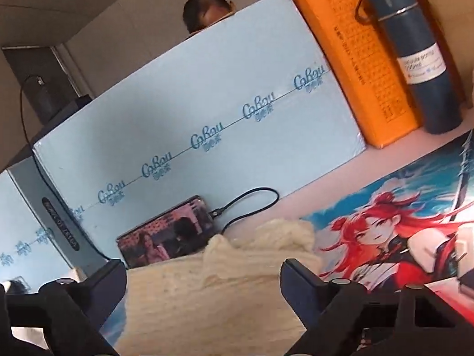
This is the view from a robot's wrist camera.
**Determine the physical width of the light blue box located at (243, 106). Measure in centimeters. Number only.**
22.5

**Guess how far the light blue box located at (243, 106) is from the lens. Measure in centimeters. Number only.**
44.8

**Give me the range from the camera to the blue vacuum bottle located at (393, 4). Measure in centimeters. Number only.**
32.4

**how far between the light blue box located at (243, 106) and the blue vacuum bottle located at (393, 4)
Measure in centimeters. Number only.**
24.9

